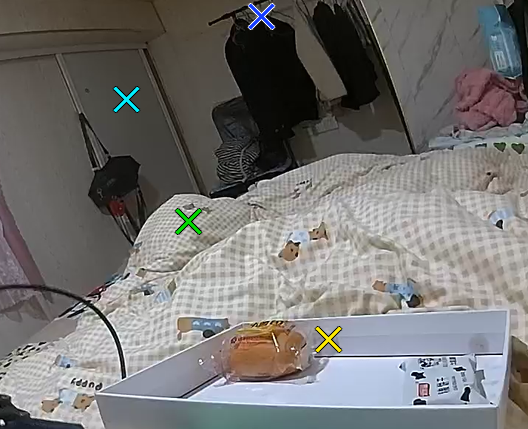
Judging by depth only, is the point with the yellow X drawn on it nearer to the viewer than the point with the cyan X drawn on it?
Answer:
yes
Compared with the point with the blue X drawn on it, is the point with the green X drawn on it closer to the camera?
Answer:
yes
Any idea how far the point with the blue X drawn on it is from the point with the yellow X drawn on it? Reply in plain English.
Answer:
About 8.4 feet apart.
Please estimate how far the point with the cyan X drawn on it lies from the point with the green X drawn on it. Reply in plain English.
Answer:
Just about 6.2 feet.
